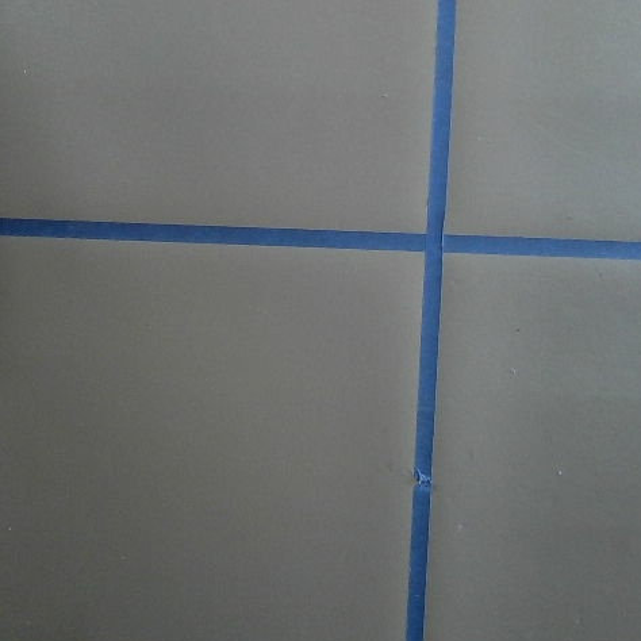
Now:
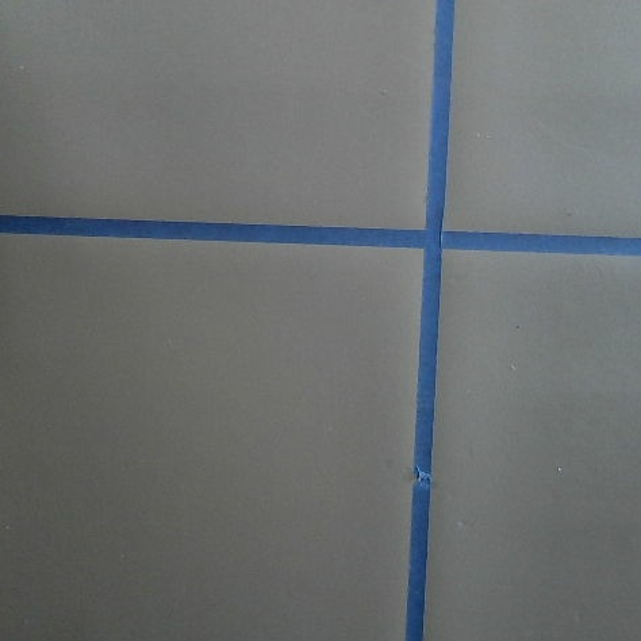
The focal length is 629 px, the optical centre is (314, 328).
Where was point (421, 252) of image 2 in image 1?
[422, 255]
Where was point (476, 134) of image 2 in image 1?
[477, 138]
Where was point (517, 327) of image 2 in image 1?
[517, 331]
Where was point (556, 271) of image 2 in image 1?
[557, 274]
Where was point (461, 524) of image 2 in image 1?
[462, 526]
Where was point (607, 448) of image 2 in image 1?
[607, 451]
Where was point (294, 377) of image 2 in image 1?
[295, 380]
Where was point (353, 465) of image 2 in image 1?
[354, 468]
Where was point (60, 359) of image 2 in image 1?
[61, 361]
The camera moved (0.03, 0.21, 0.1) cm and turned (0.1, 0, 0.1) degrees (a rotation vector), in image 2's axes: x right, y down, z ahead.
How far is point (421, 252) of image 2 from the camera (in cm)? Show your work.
Match in image 1: (422, 255)
Lens distortion: small
With the camera's turn undone = (422, 255) rotated by (-0.1, 0, -0.1) degrees = (422, 256)
Parallax in y = 256 − 252 = 4 px, too small to triangulate
Estimated depth ≈ 34.6 cm
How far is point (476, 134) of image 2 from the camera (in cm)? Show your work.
Match in image 1: (477, 138)
Lens distortion: small
With the camera's turn undone = (477, 138) rotated by (-0.1, 0, -0.1) degrees = (477, 139)
Parallax in y = 139 − 134 = 5 px, too small to triangulate
Estimated depth ≈ 34.1 cm
